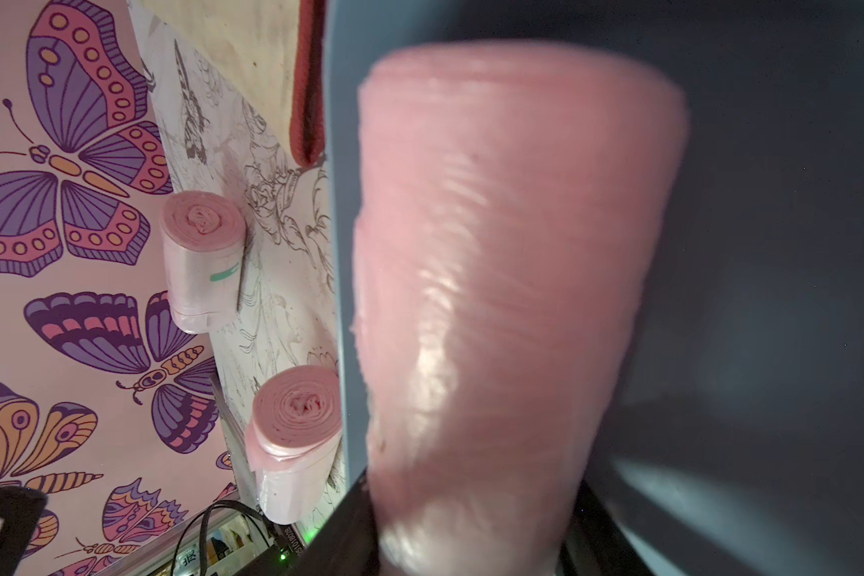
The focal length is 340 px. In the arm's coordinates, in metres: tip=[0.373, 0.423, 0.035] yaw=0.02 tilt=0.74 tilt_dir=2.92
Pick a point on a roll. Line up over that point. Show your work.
Roll: at (203, 222)
Spot straight below the gripper: (470, 483)
Gap right in the picture ≈ -0.231 m
Gap up in the picture ≈ 0.050 m
Picture right, in the arm's axes = (cos(yaw), sin(yaw)) = (cos(0.02), sin(0.02)) = (1.000, 0.020)
Picture up, in the arm's axes = (-sin(yaw), cos(yaw)) = (-0.020, 1.000)
Move = gap right × picture right + gap up × picture up = -0.231 × (1.000, 0.020) + 0.050 × (-0.020, 1.000) = (-0.232, 0.045) m
Goal = tip + move = (0.373, 0.423) + (-0.232, 0.045) = (0.141, 0.468) m
Length of the move = √((-0.232)² + 0.045²) = 0.236 m
Lined up before moving (within 0.02 m)? 0.236 ≥ 0.02, so no
